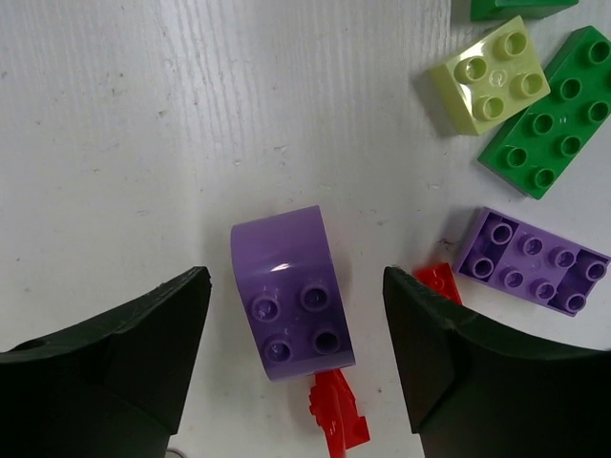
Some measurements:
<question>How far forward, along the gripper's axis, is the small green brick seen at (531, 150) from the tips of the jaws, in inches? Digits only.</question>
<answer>1.7</answer>
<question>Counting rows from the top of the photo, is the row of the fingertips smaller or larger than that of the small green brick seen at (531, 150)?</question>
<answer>larger</answer>
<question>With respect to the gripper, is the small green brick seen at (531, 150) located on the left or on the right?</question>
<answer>right</answer>
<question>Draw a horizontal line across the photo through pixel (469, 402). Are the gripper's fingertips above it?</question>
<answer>yes</answer>
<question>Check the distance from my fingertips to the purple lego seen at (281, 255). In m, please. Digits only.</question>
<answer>0.037</answer>
